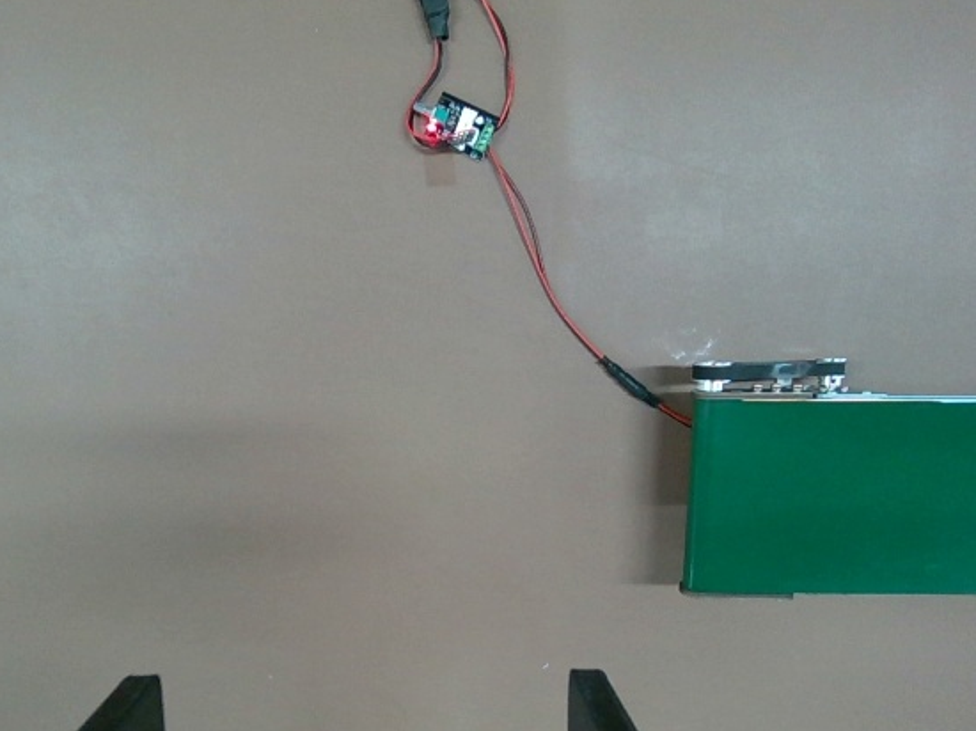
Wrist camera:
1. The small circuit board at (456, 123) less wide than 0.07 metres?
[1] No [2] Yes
2
